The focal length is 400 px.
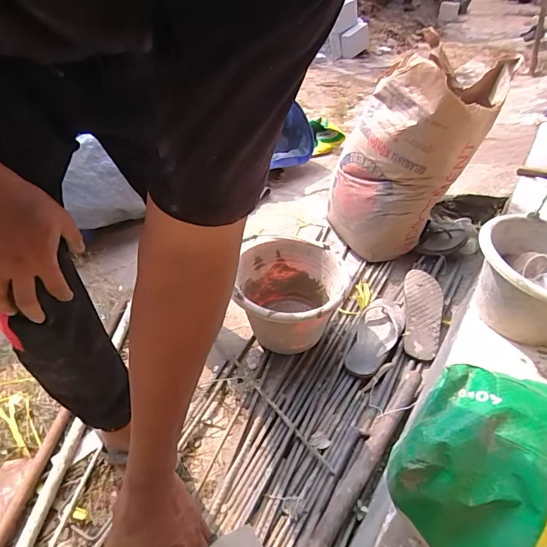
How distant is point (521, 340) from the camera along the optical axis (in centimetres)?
75.0

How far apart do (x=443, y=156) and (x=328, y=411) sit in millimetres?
653

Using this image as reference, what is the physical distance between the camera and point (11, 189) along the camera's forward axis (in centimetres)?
42.3

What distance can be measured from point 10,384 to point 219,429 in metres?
0.497

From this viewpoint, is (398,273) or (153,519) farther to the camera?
(398,273)

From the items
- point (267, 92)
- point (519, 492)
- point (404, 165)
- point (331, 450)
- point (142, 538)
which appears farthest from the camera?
point (404, 165)

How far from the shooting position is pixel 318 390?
89.0 centimetres

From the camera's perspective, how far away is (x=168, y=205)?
274mm

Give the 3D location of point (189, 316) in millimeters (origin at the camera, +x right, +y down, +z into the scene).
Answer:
(-70, 35, 328)

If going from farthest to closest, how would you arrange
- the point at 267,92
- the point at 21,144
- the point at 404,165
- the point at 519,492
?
1. the point at 404,165
2. the point at 21,144
3. the point at 519,492
4. the point at 267,92

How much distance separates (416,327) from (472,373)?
60.7 centimetres

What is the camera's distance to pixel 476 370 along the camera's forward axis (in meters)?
0.380

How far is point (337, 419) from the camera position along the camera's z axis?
84.3cm

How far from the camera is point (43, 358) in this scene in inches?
21.79

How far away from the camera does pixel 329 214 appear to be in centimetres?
129.7

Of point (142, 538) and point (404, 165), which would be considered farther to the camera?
point (404, 165)

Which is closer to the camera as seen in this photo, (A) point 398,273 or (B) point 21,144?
(B) point 21,144

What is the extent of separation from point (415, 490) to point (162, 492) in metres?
0.244

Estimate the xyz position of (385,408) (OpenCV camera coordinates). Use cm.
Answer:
(23.5, 28.4, 83.5)

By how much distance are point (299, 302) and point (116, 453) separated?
1.749ft

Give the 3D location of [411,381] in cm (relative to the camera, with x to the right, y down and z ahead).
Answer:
(29.6, 23.1, 85.0)

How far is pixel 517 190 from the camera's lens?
119.2 cm

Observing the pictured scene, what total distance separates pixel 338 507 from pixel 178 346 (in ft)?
1.674
